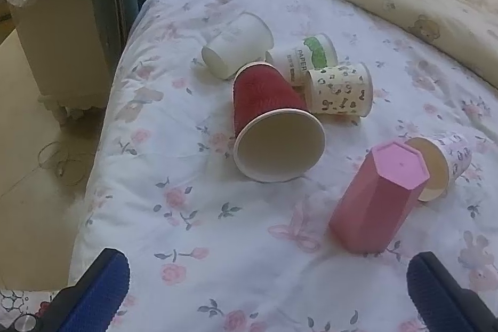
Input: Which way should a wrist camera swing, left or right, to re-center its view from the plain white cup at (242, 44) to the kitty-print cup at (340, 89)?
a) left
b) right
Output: b
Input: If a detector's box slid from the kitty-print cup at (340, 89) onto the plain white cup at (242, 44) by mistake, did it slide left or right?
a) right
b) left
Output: b
